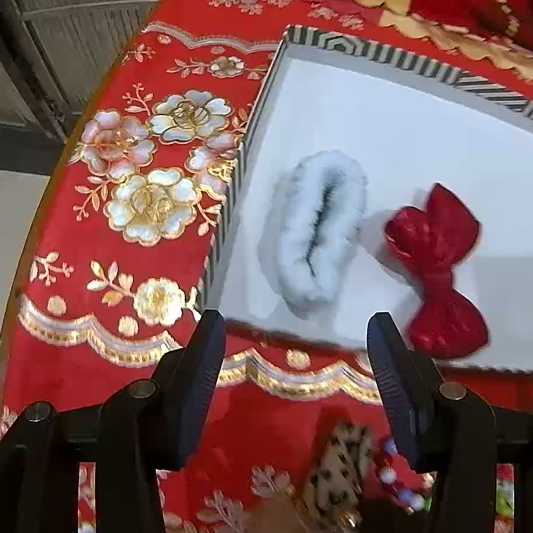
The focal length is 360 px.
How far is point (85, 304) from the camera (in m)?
0.196
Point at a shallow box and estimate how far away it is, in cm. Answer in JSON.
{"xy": [418, 62], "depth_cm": 26.2}
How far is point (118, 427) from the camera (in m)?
0.062
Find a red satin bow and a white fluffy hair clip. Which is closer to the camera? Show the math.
Red satin bow: at (441, 275), depth ≈ 20.4 cm
White fluffy hair clip: at (314, 234), depth ≈ 18.2 cm
Compare the depths: 18.2 < 20.4
Closer: white fluffy hair clip
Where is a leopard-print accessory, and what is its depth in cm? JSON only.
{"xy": [341, 470], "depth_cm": 15.9}
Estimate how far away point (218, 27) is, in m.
0.303
